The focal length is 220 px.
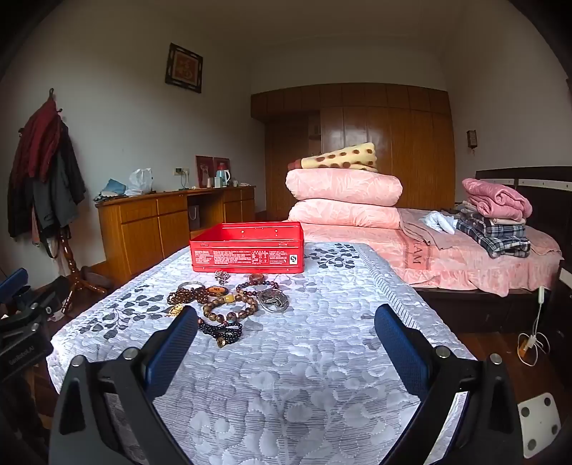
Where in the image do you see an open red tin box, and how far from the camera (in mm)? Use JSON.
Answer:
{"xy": [247, 248], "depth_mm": 437}

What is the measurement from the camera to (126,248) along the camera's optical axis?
138.1 cm

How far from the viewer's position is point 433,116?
8.537 feet

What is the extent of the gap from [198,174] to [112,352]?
9.513ft

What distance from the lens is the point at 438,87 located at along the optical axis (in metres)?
2.392

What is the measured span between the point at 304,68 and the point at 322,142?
1615 mm

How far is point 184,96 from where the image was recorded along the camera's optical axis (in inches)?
85.36

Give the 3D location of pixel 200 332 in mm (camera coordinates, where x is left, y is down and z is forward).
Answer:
(112, 115, 254)

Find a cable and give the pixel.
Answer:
(534, 336)

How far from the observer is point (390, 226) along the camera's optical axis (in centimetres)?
109.8

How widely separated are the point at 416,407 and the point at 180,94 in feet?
10.510

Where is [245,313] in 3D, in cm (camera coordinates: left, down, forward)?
(5.8, 9.9, 29.7)

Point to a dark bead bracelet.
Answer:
[220, 331]

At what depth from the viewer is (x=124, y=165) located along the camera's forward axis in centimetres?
163.3

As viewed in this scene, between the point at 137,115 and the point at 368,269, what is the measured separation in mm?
2528

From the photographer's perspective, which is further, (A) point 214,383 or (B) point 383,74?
(B) point 383,74

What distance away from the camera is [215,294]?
35.1cm

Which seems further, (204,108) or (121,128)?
(204,108)

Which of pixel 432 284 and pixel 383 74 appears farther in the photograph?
pixel 383 74

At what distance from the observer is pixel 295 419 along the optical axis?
5.39 inches
